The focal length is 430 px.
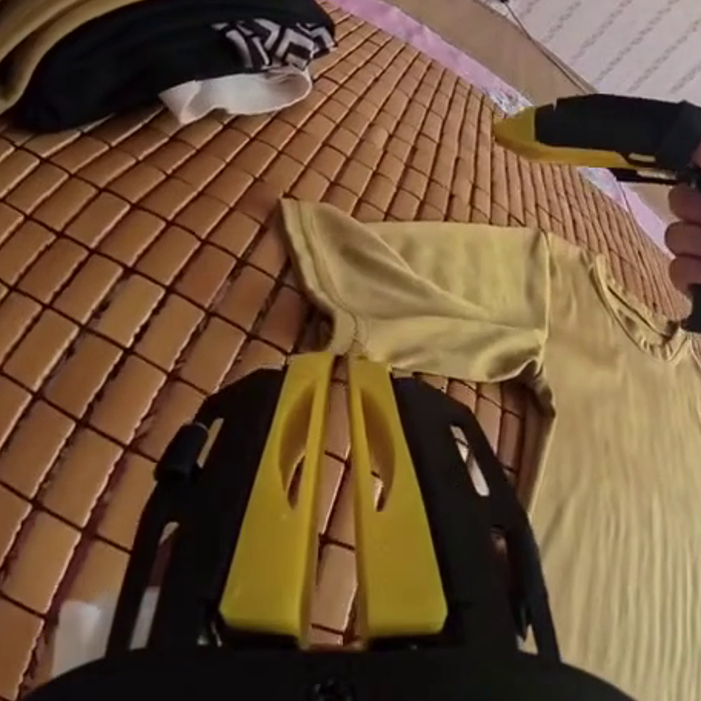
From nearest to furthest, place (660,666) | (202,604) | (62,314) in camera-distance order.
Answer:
(202,604) → (62,314) → (660,666)

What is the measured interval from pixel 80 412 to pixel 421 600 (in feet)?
0.568

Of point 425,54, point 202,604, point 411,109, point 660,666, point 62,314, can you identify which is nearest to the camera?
point 202,604

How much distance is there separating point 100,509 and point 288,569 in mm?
137

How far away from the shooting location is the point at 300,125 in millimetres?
346

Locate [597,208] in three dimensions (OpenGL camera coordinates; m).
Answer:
(0.397, 0.230, -0.613)

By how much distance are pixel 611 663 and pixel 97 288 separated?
0.413m

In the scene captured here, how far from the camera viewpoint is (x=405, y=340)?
27.5cm

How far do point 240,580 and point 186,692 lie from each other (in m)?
0.022

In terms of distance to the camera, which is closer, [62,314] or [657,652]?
[62,314]

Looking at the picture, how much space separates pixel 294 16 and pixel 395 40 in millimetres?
405

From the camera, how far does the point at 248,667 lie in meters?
0.047

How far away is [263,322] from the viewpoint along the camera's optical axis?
0.237 meters

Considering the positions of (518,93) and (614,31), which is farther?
(614,31)

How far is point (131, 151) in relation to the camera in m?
0.253

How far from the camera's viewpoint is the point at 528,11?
1.268 metres

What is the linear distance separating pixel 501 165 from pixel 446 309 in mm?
307

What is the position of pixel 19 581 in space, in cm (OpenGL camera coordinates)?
(-13.4, -9.3, -12.9)

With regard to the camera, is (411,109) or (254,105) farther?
(411,109)

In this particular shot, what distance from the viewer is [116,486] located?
167 millimetres

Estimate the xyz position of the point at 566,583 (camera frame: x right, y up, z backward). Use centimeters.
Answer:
(14.6, -15.6, -24.6)

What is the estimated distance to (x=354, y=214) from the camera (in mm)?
319

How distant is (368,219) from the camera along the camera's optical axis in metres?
0.324
